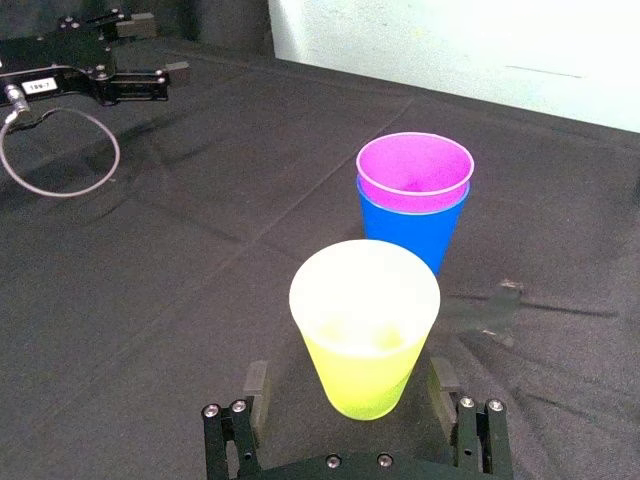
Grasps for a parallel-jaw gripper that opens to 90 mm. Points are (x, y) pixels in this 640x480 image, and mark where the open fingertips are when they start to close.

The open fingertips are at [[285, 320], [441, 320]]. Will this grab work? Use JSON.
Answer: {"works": true}

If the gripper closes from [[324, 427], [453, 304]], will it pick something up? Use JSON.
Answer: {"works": true}

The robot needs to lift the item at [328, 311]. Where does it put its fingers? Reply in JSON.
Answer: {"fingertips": [[274, 326], [454, 332]]}

